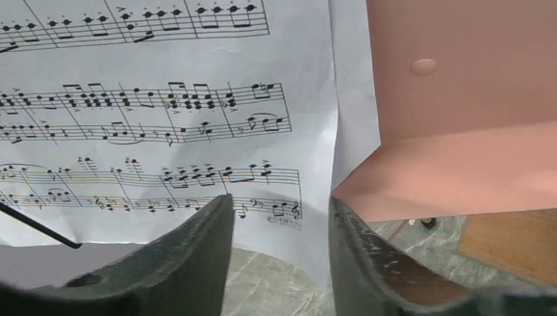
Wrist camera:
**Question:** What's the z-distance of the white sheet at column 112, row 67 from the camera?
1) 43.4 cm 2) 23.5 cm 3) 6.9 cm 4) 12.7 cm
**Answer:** 4

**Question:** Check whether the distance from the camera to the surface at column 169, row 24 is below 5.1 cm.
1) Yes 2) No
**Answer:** 2

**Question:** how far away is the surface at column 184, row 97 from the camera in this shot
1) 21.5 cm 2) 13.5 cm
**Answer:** 2

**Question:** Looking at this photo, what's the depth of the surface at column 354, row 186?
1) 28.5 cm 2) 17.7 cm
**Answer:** 2

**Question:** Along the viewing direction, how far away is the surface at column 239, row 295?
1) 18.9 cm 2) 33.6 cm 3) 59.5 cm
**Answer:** 3

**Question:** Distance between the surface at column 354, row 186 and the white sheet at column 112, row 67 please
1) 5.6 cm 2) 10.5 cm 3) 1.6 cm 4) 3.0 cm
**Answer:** 2

